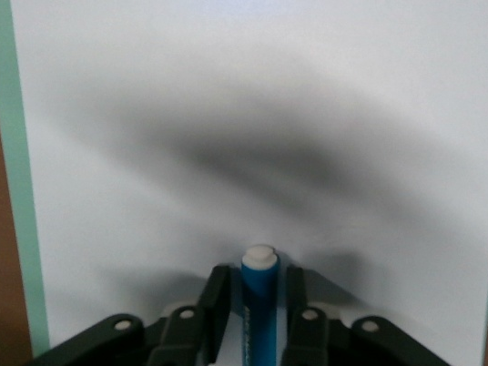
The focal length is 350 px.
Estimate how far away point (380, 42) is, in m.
0.14
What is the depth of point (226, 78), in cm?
14.7
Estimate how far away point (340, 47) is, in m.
0.14
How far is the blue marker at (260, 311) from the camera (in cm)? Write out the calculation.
Real size ≈ 1.4 cm
Edges: (244, 311), (276, 311)
Apparent size = 276 − 244 = 32 px
Depth = focal length × real size / apparent size = 350 × 1.4 / 32 = 15.3 cm
